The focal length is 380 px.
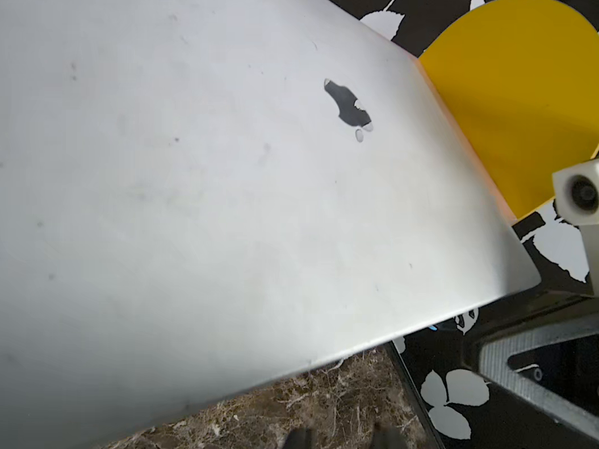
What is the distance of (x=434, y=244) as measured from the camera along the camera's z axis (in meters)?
0.18

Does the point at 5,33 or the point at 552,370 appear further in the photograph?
the point at 552,370

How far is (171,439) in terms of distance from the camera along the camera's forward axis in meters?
0.46

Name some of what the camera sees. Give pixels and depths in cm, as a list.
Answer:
- lid (161, 161): 9.8 cm

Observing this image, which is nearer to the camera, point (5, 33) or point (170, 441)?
point (5, 33)

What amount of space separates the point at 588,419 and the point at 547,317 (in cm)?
4.1

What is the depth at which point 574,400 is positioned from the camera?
0.16m

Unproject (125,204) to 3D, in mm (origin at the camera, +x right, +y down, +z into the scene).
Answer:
(-35, -4, 84)

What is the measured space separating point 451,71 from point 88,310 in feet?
1.36

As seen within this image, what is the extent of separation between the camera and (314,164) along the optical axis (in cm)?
14.8

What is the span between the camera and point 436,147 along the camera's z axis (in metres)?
0.28

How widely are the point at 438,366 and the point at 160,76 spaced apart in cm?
82.6

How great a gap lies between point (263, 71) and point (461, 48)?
1.020 ft

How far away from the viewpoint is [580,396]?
163 millimetres

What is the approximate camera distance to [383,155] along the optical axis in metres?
0.20

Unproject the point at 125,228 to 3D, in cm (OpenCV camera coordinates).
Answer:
(-3.4, 0.1, 8.1)

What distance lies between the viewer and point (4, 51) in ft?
0.28

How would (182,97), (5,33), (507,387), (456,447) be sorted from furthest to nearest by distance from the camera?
(456,447) > (507,387) > (182,97) > (5,33)
